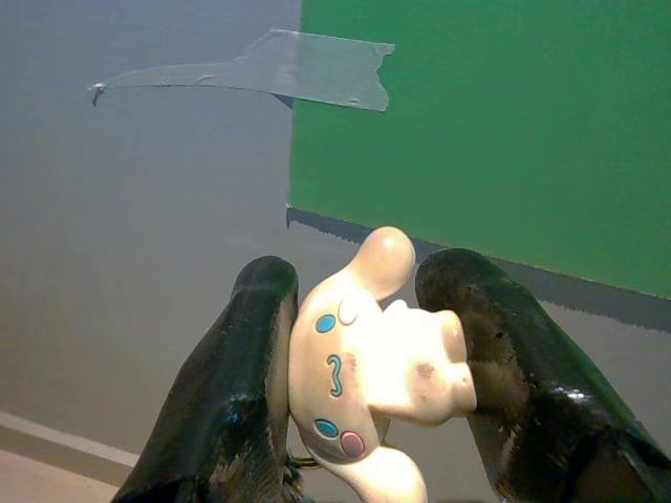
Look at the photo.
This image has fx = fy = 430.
1. Let me know the depth of the spot at (435,397). (in centimeters)
7.3 cm.
2. Do you see a white cartoon-dog keychain charm anywhere? Return a boolean.
True
